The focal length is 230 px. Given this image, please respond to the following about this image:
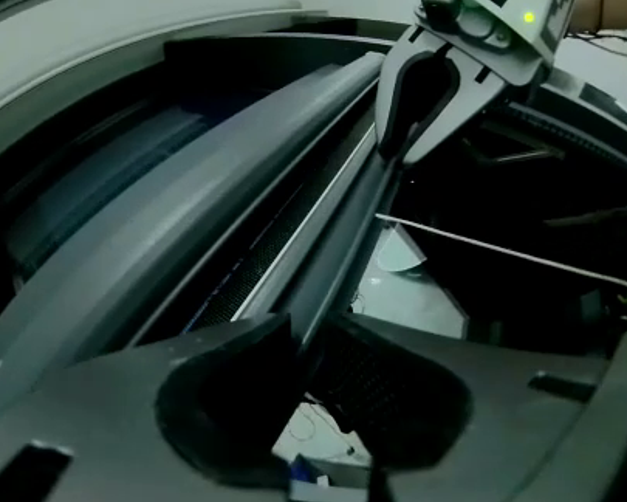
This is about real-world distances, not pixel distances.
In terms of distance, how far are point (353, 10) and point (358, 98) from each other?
1.125 m

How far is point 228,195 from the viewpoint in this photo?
12.4 cm

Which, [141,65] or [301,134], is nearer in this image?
[301,134]

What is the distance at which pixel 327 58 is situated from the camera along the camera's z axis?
1.181 feet

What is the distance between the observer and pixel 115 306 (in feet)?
0.327

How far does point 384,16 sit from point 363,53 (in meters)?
0.847

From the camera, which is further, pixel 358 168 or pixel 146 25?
pixel 146 25

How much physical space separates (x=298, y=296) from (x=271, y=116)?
0.444 ft

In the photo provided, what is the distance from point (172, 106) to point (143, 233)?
62.8cm

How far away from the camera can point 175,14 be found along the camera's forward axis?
425 mm

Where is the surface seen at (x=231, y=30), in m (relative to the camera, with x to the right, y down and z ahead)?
(-0.297, -0.764, 0.562)

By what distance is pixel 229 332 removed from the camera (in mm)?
76

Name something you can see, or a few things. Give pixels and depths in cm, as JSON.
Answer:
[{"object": "bar", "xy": [344, 217], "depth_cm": 14.2}]

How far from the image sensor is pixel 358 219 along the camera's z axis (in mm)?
141

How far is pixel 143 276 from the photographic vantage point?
0.106 m

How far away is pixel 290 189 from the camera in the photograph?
0.147 meters

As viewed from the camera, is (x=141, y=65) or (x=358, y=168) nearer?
(x=358, y=168)

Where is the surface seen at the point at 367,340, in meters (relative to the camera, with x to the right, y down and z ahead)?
(0.019, 0.031, 0.081)
